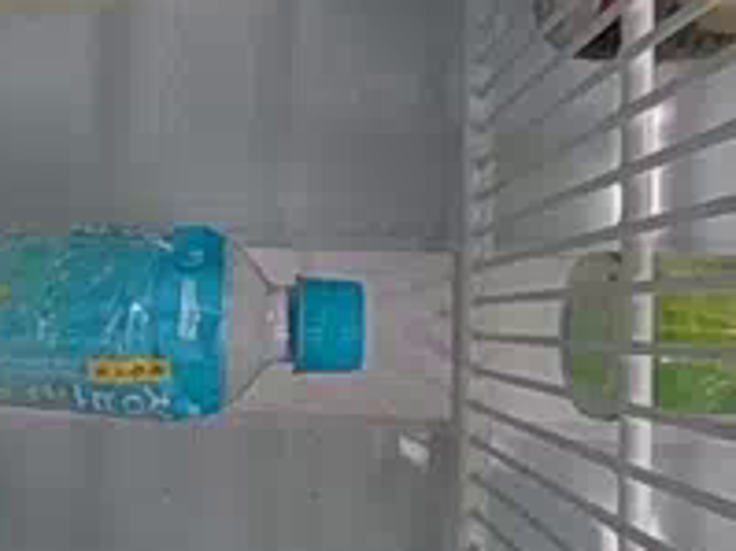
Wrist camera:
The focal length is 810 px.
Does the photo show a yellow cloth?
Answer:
No
What distance separates the blue-capped bottle at <12, 319> from the camera in cm? Just the number.
Answer:
22.3
